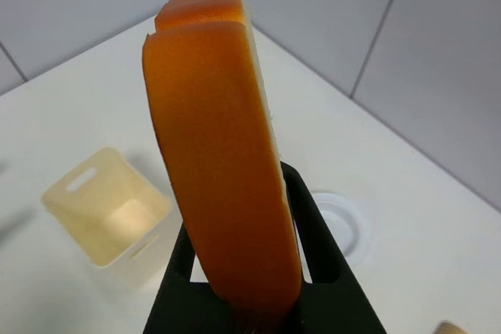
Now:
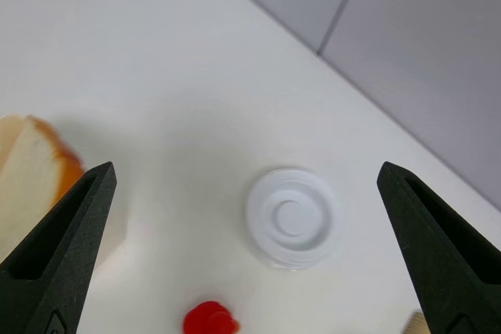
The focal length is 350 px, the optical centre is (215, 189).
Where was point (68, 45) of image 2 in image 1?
[142, 97]
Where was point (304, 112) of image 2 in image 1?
[337, 146]
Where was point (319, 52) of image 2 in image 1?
[351, 96]
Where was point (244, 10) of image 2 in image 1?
[284, 63]
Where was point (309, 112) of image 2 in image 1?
[342, 145]
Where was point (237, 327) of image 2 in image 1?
hidden
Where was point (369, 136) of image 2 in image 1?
[397, 166]
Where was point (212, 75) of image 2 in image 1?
hidden
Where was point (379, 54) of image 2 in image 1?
[401, 95]
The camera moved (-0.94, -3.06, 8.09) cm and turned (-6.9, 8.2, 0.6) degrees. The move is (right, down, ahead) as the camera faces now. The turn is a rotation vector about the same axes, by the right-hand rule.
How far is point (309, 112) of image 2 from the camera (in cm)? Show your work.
Match in image 1: (342, 145)
Lens distortion: small
Without the rotation = (342, 145) rotated by (6.9, -8.2, -0.6) degrees = (289, 103)
Parallax in x = 289 − 309 = -20 px
Pixels from centre = 289 − 215 = 74 px
Depth = (focal length × move right − pixels from centre × move ahead) ÷ parallax = (350 × (-0.94) − 74 × 8.09) ÷ (-20) = (-329 − 598.66) ÷ (-20) = -927.66 ÷ (-20) = 46.4 cm
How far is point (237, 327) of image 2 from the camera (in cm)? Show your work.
Match in image 1: hidden, so can't triangulate
Estimated depth ≈ 32.6 cm
